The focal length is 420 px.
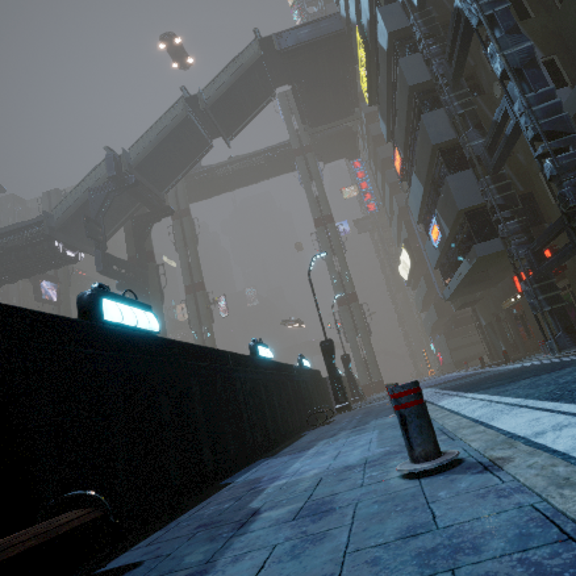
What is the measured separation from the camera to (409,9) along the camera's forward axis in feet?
54.8

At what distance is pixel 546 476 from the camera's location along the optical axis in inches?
77.4

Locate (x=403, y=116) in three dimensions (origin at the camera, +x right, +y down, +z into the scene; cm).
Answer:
(571, -846, 1985)

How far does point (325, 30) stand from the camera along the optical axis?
30.1 metres

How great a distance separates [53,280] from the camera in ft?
160

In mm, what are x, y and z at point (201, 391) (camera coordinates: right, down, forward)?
(-1180, 1442, 6167)

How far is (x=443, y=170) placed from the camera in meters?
17.1

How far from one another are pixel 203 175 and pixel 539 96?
45.2 meters

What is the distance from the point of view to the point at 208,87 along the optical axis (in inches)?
1271

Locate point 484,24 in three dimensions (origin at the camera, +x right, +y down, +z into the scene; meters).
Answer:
(5.48, -7.33, 10.88)

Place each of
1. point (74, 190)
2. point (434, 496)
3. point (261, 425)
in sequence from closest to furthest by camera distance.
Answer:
1. point (434, 496)
2. point (261, 425)
3. point (74, 190)

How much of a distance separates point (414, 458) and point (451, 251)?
739 inches

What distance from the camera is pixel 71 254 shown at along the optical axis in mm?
34029

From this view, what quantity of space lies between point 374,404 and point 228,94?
2616cm

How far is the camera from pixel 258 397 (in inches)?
341

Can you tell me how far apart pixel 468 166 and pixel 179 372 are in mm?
15109

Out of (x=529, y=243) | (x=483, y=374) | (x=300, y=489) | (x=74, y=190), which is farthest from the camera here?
(x=74, y=190)

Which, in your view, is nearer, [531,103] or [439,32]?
[531,103]

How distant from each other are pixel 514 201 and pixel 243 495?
13.9 meters

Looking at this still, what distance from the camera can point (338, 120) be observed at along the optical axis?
4098cm

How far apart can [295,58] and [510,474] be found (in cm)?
3486

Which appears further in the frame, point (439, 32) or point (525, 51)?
point (439, 32)

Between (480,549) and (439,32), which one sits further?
(439,32)
